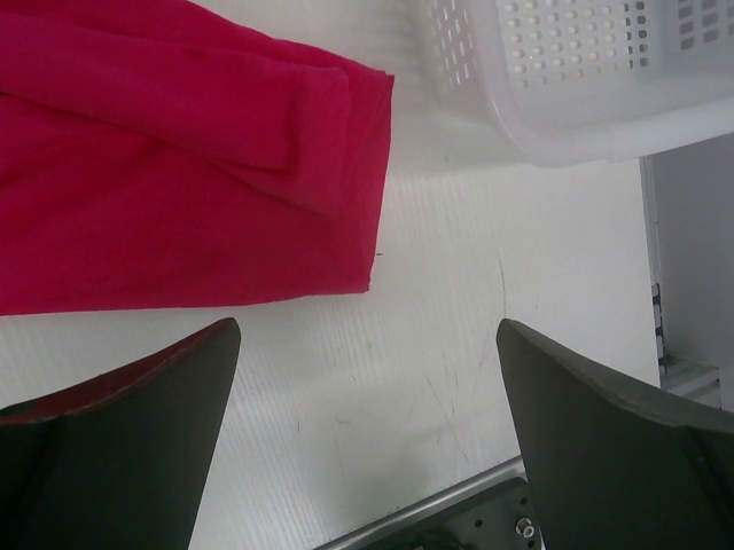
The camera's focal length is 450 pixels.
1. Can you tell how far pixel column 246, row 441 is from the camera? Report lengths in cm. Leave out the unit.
26.8
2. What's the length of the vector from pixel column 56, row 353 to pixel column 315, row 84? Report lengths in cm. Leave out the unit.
19.9
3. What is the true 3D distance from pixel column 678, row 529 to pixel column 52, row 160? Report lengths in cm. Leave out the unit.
26.2
